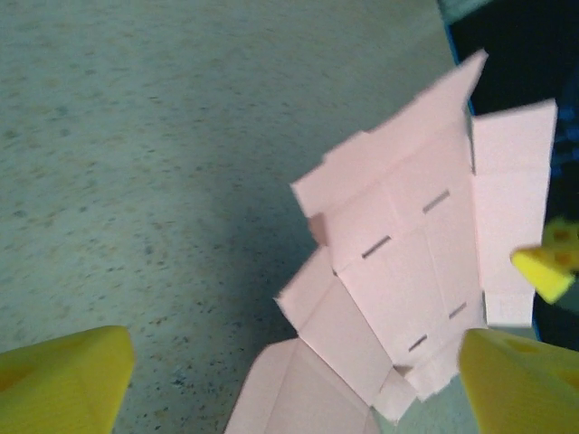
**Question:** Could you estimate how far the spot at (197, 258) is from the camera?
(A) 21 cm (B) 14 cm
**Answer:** (A)

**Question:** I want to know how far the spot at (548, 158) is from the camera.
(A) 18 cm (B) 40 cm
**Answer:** (A)

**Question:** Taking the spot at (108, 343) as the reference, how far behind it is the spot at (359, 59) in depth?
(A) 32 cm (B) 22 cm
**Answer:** (A)

